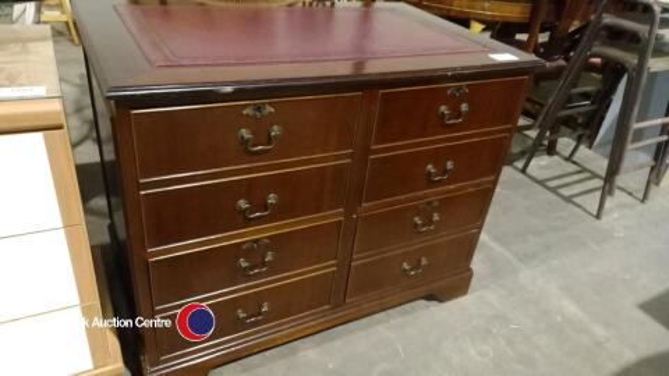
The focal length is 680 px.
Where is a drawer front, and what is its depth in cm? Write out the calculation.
Position in the image: (241, 132)
Opposite edges: (135, 146), (356, 116)
Span in the image = √((356 - 135)² + (146 - 116)²) = 223 px
Physical span ≈ 42.2 cm
Depth = focal length · physical span / span in the image = 680 · 42.2 / 223 = 128.7 cm
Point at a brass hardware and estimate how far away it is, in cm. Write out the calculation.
Position in the image: (259, 148)
Opposite edges: (240, 142), (280, 137)
Span in the image = √((280 - 240)² + (142 - 137)²) = 40 px
Physical span ≈ 7.8 cm
Depth = focal length · physical span / span in the image = 680 · 7.8 / 40 = 132.6 cm
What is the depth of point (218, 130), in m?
1.272
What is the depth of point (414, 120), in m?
1.478
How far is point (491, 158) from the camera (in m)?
1.677
